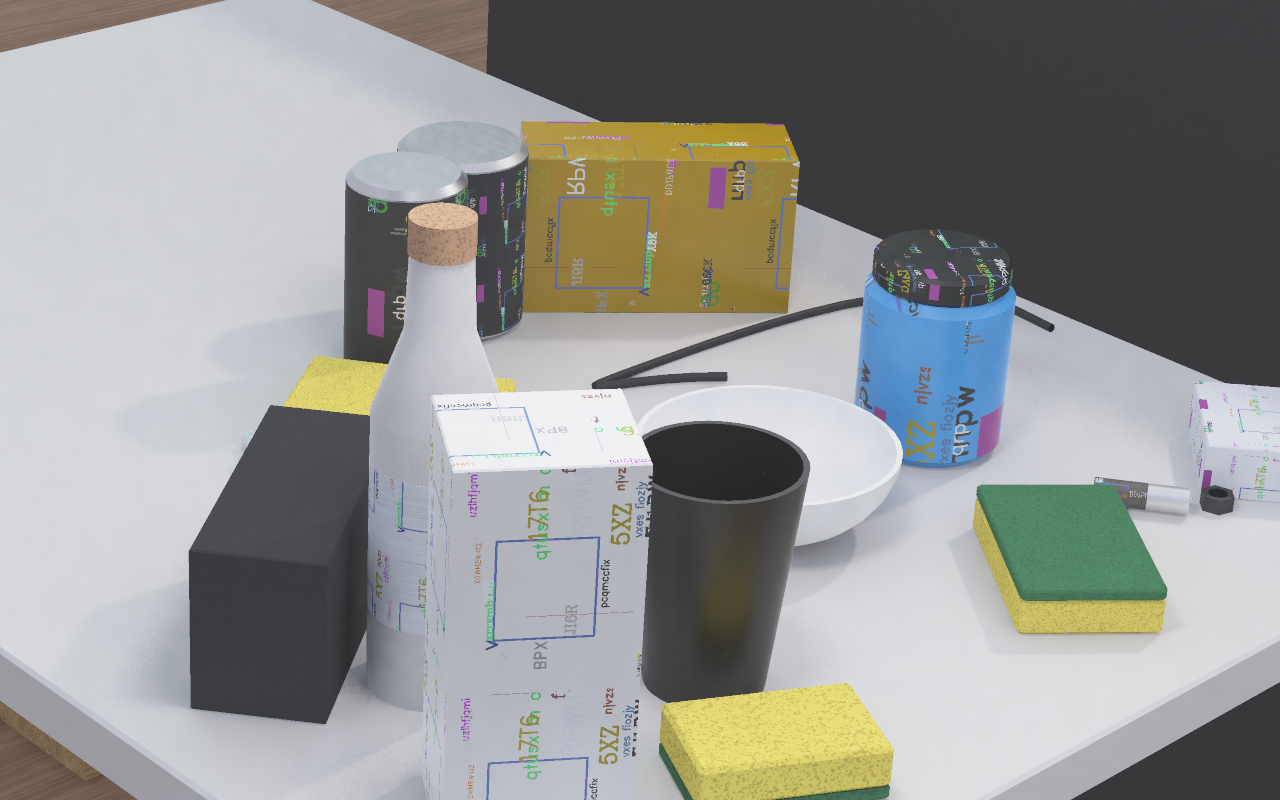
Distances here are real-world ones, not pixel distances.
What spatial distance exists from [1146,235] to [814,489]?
540 mm

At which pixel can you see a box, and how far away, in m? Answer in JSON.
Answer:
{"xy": [658, 217], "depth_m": 1.782}

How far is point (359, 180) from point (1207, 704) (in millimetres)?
526

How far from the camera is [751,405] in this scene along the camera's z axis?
162.7cm

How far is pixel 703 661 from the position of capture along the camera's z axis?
4.583ft

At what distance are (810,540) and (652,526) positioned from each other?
0.585 ft

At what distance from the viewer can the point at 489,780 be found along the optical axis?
50.23 inches

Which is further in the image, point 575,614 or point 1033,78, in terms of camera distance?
point 1033,78

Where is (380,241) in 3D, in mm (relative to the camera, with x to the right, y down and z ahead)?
(-139, -85, 1647)

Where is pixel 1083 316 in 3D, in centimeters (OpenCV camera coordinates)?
(30.5, -5.7, 211.9)

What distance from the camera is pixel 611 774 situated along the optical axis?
1286mm

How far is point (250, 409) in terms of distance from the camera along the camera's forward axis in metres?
1.667

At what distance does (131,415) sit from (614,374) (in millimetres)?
268

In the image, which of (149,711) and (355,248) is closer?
(149,711)

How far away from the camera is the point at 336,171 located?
1984 millimetres

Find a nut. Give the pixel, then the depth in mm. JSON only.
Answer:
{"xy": [1217, 500], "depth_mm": 1611}

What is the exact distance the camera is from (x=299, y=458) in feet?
4.719

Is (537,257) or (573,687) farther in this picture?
(537,257)

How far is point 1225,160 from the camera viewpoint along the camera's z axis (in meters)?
1.996
